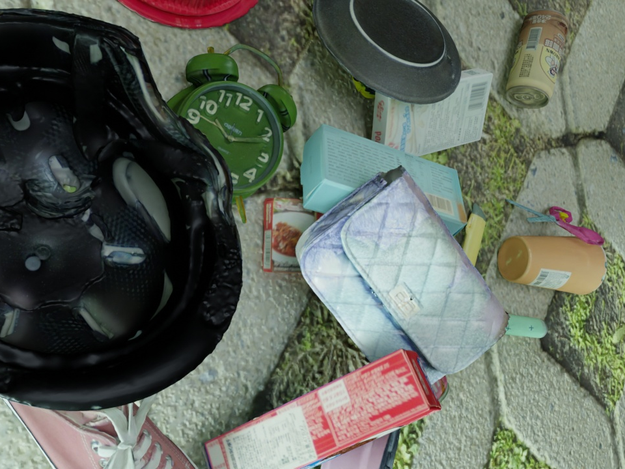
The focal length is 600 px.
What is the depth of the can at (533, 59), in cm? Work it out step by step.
Edges: (549, 10), (524, 107)
Real size: about 13.0 cm
Size in pixels = sqrt((549 - 524)^2 + (107 - 10)^2) = 100 px
Distance from the camera = focal length * real size / size in pixels = 600 * 13.0 / 100 = 78.0 cm
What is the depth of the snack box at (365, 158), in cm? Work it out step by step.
Edges: (300, 165), (461, 191)
Real size: about 16.9 cm
Size in pixels = sqrt((461 - 300)^2 + (191 - 165)^2) = 163 px
Distance from the camera = focal length * real size / size in pixels = 600 * 16.9 / 163 = 62.2 cm
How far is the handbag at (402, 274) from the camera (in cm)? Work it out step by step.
Edges: (340, 201), (464, 368)
Real size: about 19.5 cm
Size in pixels = sqrt((464 - 340)^2 + (368 - 201)^2) = 208 px
Distance from the camera = focal length * real size / size in pixels = 600 * 19.5 / 208 = 56.2 cm
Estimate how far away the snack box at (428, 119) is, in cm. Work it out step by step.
Edges: (371, 132), (488, 101)
Real size: about 13.7 cm
Size in pixels = sqrt((488 - 371)^2 + (132 - 101)^2) = 121 px
Distance from the camera = focal length * real size / size in pixels = 600 * 13.7 / 121 = 67.9 cm
